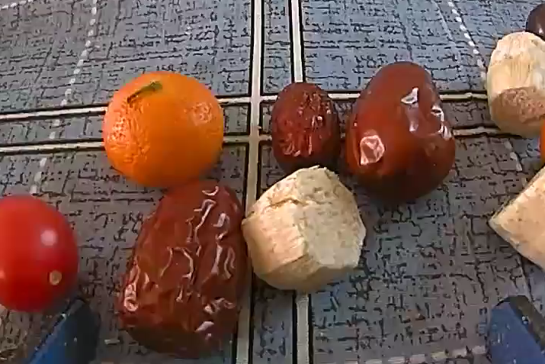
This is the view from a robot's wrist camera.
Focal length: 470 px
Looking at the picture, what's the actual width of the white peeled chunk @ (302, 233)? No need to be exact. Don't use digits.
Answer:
Three centimetres
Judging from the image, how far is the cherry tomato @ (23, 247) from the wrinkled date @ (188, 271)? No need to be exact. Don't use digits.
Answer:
Four centimetres
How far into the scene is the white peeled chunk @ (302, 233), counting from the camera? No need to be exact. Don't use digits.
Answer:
Ten centimetres
